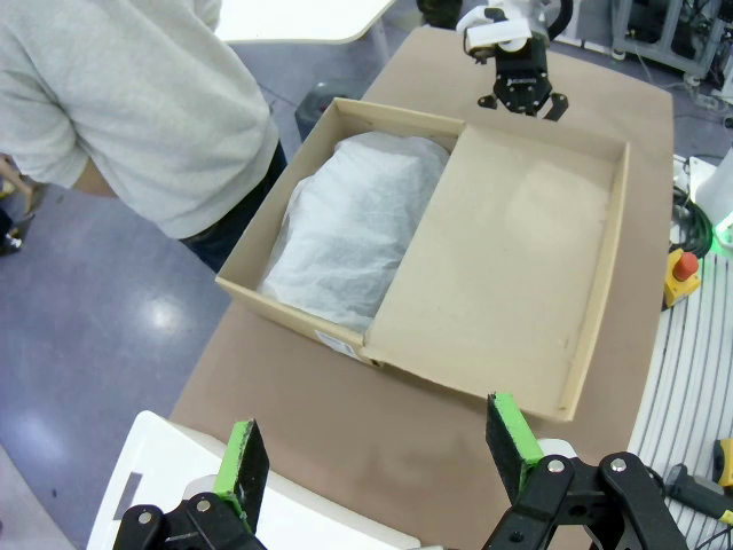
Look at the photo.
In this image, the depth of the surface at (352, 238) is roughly 21 inches.
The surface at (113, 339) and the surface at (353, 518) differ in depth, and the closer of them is the surface at (353, 518).
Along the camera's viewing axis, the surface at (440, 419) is 20 inches out.
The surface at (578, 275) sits 17 inches from the camera.
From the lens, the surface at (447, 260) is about 18 inches away.
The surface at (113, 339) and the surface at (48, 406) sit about 24 inches from each other.
